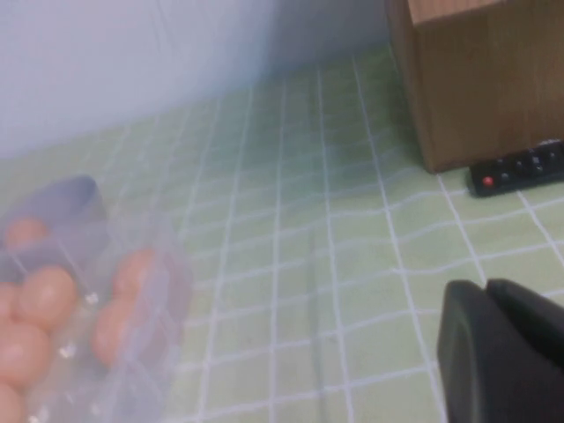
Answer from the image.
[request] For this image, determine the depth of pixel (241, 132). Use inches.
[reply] 25.7 inches.
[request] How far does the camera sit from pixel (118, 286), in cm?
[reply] 43.5 centimetres.
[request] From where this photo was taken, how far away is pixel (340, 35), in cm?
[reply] 72.6 centimetres.
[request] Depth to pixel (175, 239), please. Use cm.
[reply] 42.4 centimetres.
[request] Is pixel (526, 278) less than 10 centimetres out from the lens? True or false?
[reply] False.
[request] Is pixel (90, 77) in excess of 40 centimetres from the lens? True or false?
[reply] True.
